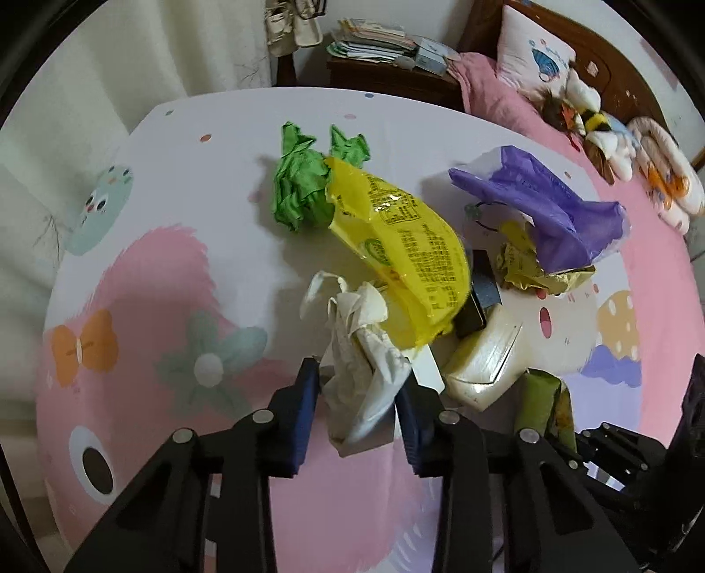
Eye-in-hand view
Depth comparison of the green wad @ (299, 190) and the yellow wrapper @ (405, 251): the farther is the green wad.
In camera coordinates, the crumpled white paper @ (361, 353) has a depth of 10 cm.
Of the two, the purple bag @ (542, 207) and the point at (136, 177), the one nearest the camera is the purple bag @ (542, 207).
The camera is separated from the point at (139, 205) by 18 cm.
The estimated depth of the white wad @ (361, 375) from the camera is 10 cm.
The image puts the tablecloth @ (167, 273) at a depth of 16 cm.
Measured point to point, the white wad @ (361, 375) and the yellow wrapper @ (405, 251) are 6 cm apart.
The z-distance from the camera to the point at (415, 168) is 21 cm.
